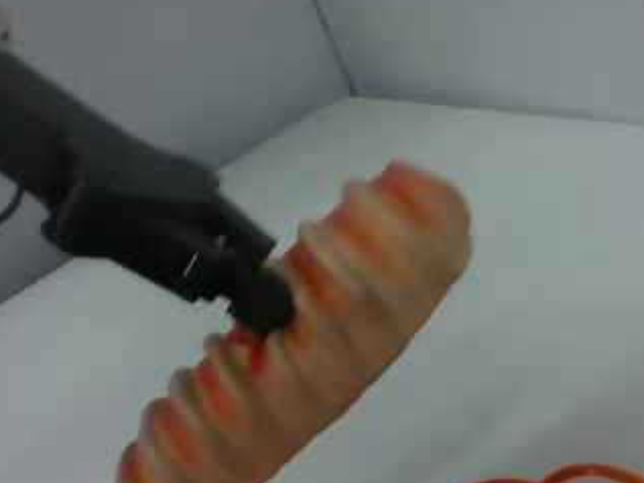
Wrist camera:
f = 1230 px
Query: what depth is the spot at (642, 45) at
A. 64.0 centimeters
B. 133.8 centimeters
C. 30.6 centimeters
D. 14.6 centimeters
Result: A
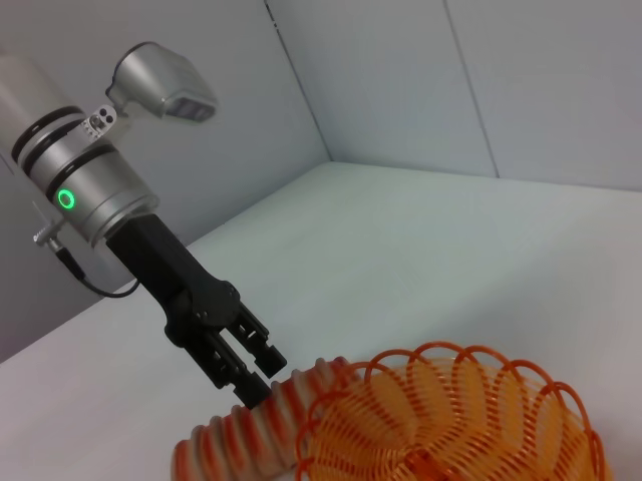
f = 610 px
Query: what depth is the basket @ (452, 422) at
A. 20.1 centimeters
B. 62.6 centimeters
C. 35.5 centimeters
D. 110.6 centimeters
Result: C
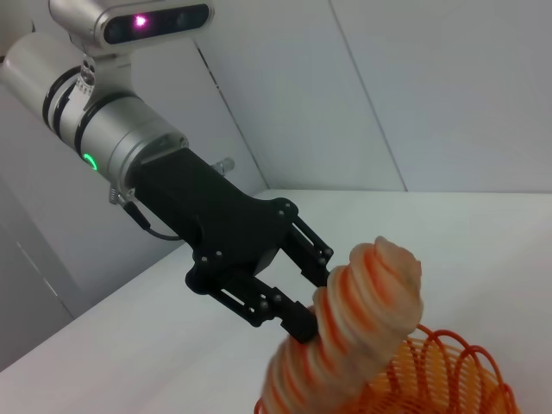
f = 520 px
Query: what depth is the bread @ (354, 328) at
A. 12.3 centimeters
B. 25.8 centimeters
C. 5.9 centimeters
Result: B
